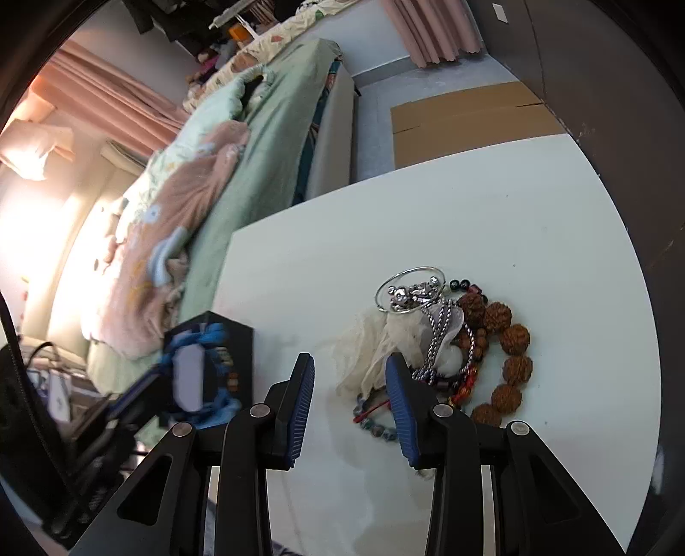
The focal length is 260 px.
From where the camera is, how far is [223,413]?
0.611ft

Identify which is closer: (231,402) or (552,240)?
(552,240)

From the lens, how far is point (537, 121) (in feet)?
1.999

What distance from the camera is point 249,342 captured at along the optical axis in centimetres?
24.9

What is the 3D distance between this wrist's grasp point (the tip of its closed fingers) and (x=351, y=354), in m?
0.052

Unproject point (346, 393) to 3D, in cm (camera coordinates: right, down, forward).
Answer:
(0.0, 7.3, 18.6)

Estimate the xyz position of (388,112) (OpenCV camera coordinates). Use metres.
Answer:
(0.202, -0.862, 1.024)

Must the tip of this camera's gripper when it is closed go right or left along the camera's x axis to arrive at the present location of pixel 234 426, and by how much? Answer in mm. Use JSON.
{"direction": "left", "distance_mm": 35}

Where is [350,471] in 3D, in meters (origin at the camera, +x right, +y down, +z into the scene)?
(0.003, 0.127, 0.159)

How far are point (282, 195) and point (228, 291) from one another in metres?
0.262

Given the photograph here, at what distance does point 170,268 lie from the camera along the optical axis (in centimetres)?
39.4

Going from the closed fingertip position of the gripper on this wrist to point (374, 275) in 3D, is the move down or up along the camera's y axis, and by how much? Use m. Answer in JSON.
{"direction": "up", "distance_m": 0.052}

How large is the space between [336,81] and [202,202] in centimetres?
91.3

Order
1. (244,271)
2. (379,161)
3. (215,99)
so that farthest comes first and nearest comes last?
(379,161)
(215,99)
(244,271)

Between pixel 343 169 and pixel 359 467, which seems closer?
pixel 359 467

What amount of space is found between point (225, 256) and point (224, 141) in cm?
39.3

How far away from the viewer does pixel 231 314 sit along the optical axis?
29.1 centimetres

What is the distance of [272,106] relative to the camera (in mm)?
578

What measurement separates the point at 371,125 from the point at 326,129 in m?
0.460

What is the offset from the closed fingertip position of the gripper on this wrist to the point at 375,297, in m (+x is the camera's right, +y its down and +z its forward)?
(0.021, -0.034, 0.072)

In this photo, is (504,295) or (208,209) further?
(208,209)

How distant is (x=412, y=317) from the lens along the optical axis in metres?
0.149

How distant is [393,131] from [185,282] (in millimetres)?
995

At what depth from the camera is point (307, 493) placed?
0.544 ft

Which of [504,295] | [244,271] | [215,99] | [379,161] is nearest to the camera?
[504,295]

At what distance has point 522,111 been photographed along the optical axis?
2.142 ft

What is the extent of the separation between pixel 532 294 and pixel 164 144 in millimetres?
2389
